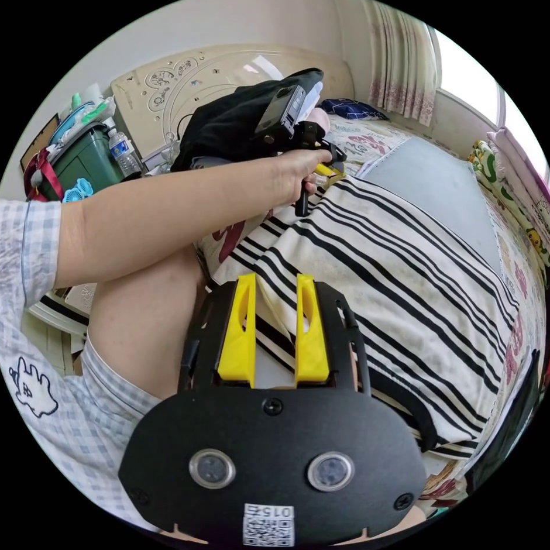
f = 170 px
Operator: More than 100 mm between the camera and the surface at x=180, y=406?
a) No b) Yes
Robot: a) No
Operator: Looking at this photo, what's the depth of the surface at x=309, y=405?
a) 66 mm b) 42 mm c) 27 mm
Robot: b) 42 mm
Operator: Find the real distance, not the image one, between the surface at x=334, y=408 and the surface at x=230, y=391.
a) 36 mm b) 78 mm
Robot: a) 36 mm
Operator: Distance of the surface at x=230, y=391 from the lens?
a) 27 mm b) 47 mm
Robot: b) 47 mm
